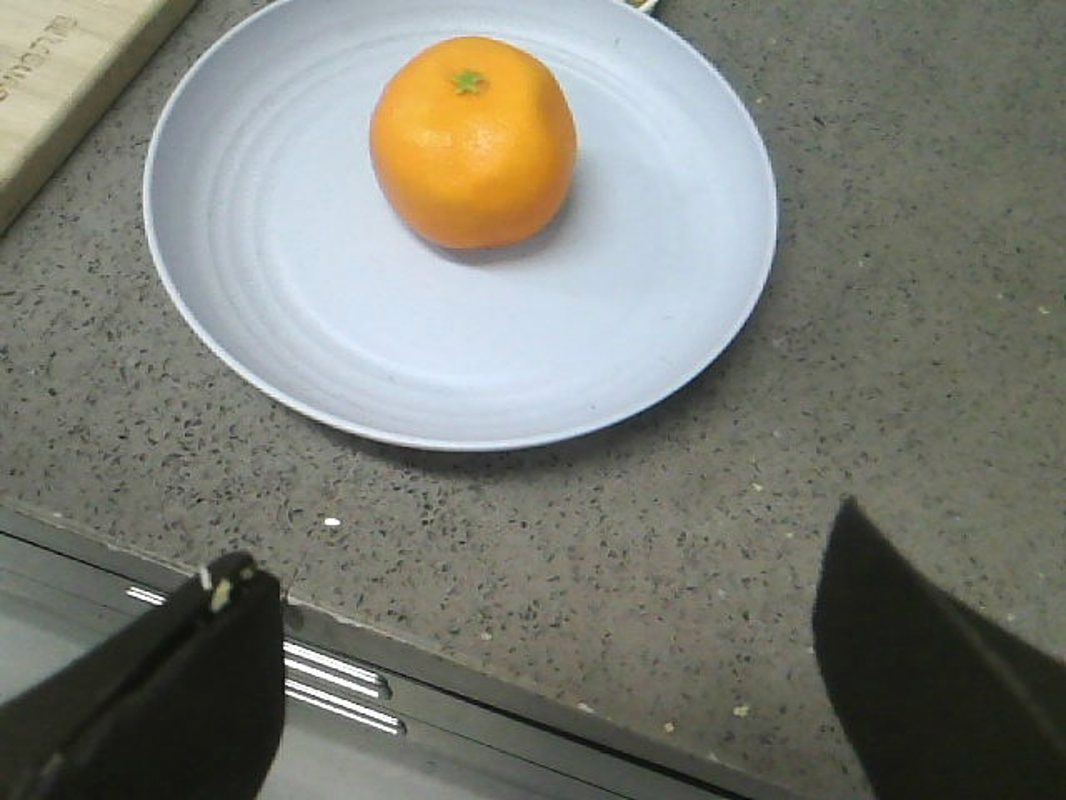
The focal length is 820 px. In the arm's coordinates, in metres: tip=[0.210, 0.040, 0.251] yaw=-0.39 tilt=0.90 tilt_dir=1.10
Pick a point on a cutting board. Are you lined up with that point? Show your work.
Cutting board: pixel (72, 54)
Going straight down, the gripper lands at: (504, 744)
Offset right in the picture ≈ -0.177 m
Offset up in the picture ≈ 0.256 m
Picture right, in the arm's axes = (cos(yaw), sin(yaw)) = (cos(-0.39), sin(-0.39)) = (0.925, -0.380)
Picture up, in the arm's axes = (-sin(yaw), cos(yaw)) = (0.380, 0.925)
Move = offset right × picture right + offset up × picture up = -0.177 × (0.925, -0.380) + 0.256 × (0.380, 0.925) = (-0.066, 0.304) m
Target = tip + move = (0.210, 0.040) + (-0.066, 0.304) = (0.144, 0.344) m
Distance to move = √((-0.066)² + 0.304²) = 0.311 m
Lined up (within 0.02 m)? 0.311 ≥ 0.02, so no
